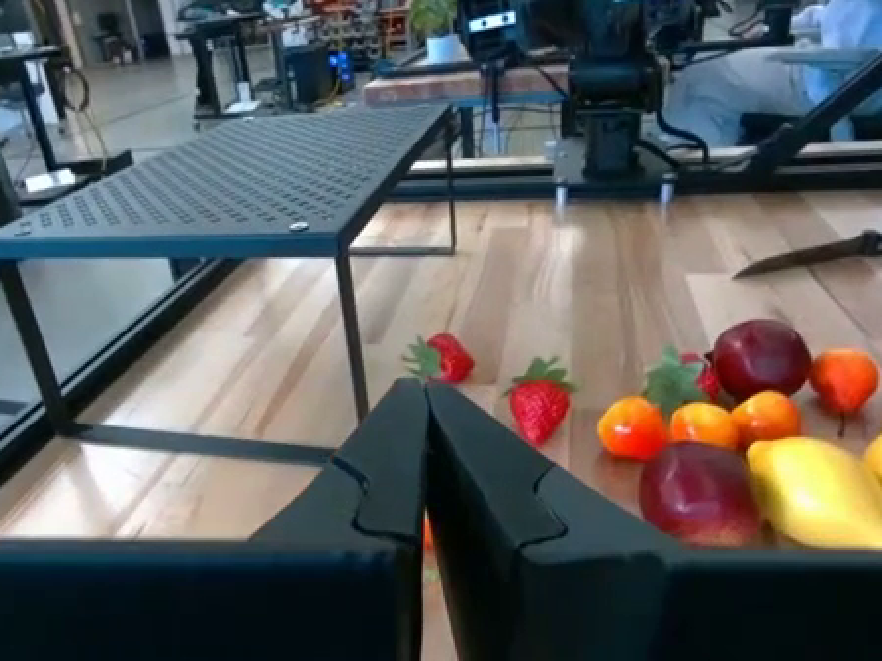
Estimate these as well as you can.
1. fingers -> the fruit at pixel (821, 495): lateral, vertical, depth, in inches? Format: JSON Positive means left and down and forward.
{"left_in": -7.0, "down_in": 4.2, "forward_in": 4.9}
